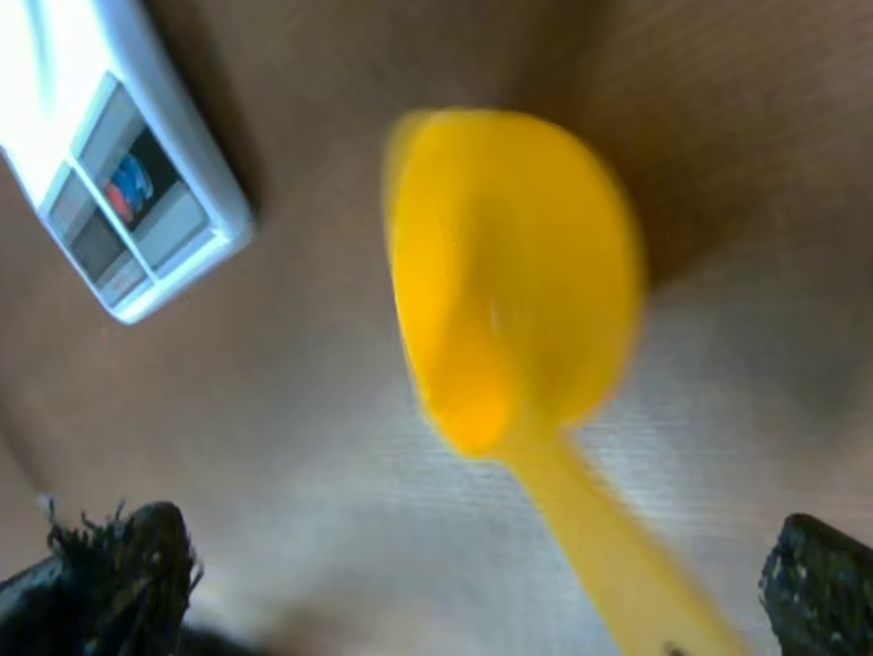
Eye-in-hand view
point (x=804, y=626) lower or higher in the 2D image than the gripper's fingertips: lower
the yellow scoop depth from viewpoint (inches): 4.3
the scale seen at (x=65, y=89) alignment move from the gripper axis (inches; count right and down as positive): (-6.1, -2.1)
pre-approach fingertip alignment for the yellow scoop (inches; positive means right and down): (+0.2, -1.6)
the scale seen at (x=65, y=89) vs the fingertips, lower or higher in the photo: higher
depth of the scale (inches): 8.8
